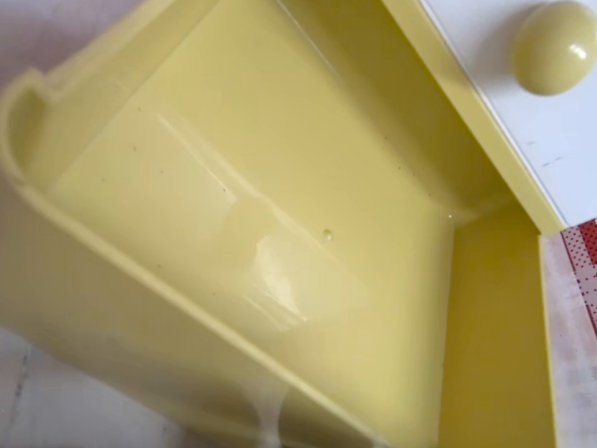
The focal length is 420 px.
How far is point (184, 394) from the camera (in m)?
0.10
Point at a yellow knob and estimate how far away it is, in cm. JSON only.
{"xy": [559, 34], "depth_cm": 14.0}
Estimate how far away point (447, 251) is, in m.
0.26
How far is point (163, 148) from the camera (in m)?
0.14
